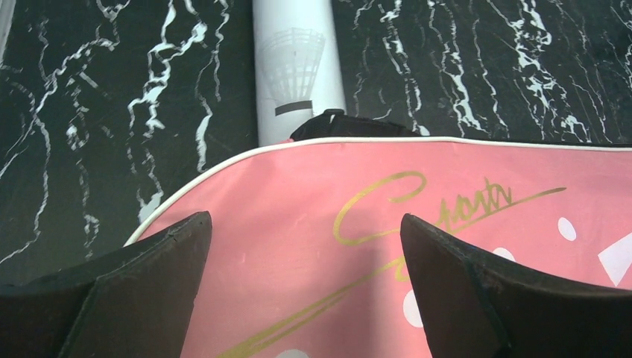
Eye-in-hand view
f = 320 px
The left/right displacement of the bag at (310, 201) relative to the tool tip is 0.2 centimetres right.
The axial distance from the jaws to the bag at (310, 201) is 2.1 centimetres.
